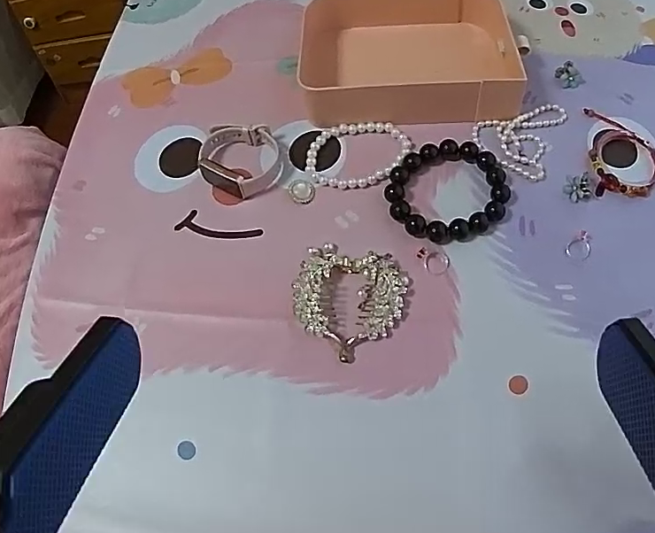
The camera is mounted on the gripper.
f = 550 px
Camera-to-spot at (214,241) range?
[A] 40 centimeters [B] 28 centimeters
[A]

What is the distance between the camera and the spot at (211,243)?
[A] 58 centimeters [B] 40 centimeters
[B]

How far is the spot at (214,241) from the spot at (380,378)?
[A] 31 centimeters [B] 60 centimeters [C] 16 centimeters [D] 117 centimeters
[C]

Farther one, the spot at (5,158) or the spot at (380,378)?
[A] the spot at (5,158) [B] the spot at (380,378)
[A]

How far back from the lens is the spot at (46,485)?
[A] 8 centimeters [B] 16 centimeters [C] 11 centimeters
[A]

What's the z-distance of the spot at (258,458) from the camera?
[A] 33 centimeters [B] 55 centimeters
[A]

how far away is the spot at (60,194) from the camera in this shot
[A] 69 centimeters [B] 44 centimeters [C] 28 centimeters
[B]

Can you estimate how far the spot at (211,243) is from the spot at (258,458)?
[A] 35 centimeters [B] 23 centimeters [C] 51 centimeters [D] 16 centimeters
[D]

